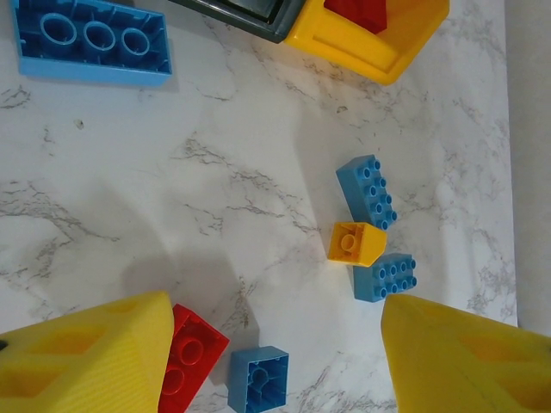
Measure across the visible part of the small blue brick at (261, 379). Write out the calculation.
True size ≈ 3.7 cm
Opposite edges: (228, 379), (287, 379)
Size in the image = 287 − 228 = 59 px
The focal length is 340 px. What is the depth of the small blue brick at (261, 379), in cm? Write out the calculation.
Distance from the camera = focal length × true size ÷ size in the image = 340 × 3.7 ÷ 59 = 21.3 cm
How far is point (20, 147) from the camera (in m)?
0.151
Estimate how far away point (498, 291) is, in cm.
49.2
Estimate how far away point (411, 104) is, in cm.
36.0
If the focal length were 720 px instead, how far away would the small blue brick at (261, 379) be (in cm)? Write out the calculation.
Distance from the camera = focal length × true size ÷ size in the image = 720 × 3.7 ÷ 59 = 45.2 cm
